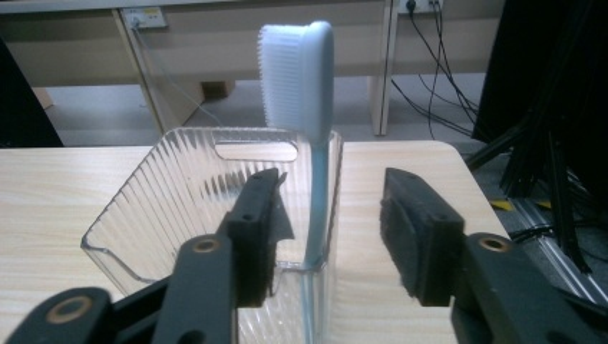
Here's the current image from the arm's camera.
**Question:** Depth of the point at (x=125, y=187) from the viewer? [mm] Roughly is fine. Digits only.
**Answer:** 159

**Question:** For this image, determine the depth of the pale blue toothbrush at (x=297, y=73). [mm] Roughly is fine. Digits only.
**Answer:** 88

**Question:** what depth is the point at (x=360, y=168) at
[mm] Roughly is fine. Digits only.
**Answer:** 349

**Question:** Depth estimate for the point at (x=23, y=131), please. [mm] Roughly is fine. Digits only.
**Answer:** 1263

**Question:** How far off is the point at (x=559, y=208) from whoever took this picture? [mm] Roughly is fine. Digits only.
**Answer:** 1023

